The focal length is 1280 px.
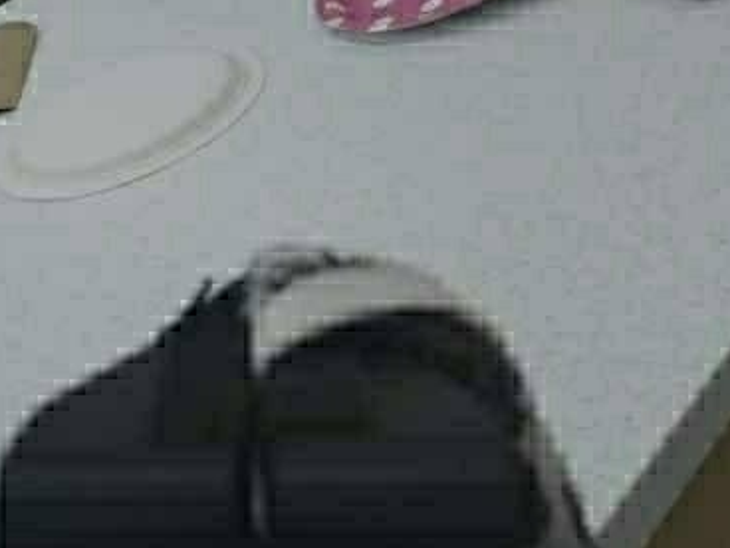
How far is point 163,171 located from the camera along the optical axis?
833 mm

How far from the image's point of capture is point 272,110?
85.7 cm

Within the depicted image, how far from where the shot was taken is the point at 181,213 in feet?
2.56

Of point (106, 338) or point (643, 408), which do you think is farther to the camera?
point (106, 338)

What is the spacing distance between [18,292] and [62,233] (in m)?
0.06

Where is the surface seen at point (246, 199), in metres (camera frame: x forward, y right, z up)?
(0.766, -0.071, 0.045)

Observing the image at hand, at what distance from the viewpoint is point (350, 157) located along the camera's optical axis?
2.524ft

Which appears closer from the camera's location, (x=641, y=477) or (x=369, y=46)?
(x=641, y=477)

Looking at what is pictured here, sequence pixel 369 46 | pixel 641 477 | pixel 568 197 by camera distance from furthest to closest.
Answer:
pixel 369 46
pixel 568 197
pixel 641 477

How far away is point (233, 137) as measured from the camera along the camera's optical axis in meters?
0.84

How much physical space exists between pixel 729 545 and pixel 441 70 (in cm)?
34.7

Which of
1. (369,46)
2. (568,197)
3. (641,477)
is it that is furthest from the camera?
(369,46)

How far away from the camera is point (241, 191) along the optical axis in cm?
77.7

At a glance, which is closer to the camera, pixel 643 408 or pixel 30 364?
pixel 643 408

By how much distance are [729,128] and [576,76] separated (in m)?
0.12

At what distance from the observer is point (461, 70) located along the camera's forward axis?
0.82 meters

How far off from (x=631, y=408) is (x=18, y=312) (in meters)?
0.38

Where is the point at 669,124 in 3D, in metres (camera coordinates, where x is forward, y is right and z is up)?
(0.691, 0.163, 0.081)

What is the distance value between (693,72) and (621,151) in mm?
84

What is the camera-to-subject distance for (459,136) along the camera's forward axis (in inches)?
29.53

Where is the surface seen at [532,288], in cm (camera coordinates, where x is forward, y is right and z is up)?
(60.9, 7.9, -0.7)

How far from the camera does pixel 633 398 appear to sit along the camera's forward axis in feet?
1.74

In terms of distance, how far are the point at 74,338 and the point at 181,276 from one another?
0.07 metres
